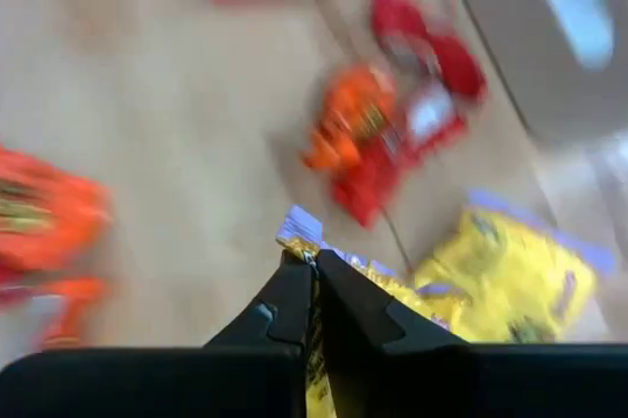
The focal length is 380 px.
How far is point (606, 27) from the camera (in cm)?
22.2
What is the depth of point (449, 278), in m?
0.19
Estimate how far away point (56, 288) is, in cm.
16.2
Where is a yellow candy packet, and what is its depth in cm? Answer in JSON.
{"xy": [506, 282], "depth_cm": 18.1}
